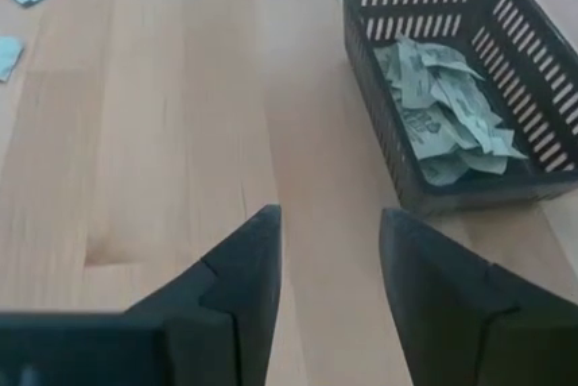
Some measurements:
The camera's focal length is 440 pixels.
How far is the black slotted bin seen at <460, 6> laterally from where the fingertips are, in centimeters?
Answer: Right by 9.9 cm
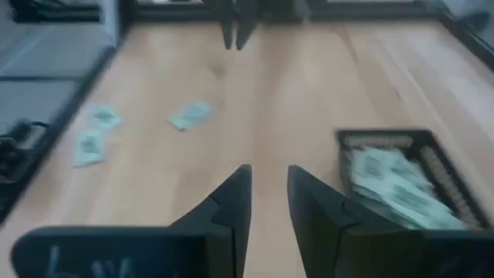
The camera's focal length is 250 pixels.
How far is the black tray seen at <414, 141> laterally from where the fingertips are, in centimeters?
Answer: Right by 18.6 cm
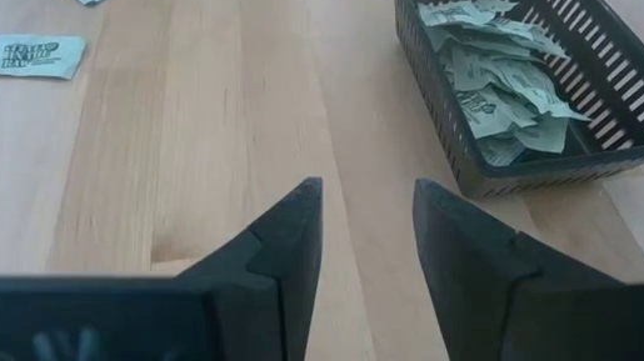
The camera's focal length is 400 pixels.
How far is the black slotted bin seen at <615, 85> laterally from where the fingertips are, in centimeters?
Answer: Right by 14.1 cm
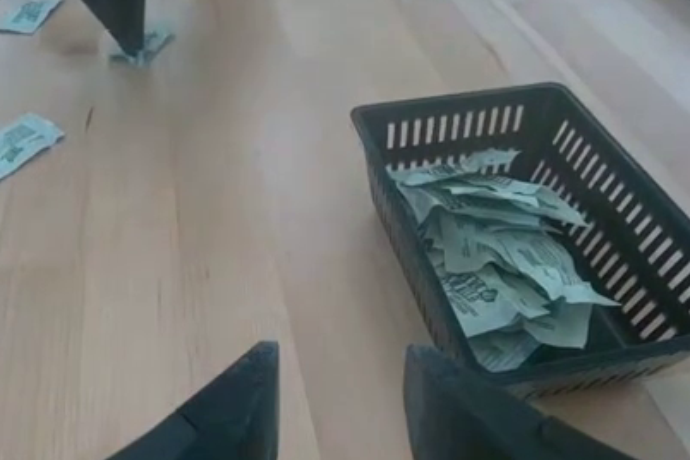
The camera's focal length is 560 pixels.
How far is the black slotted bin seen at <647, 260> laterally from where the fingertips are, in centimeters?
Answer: Right by 14.0 cm
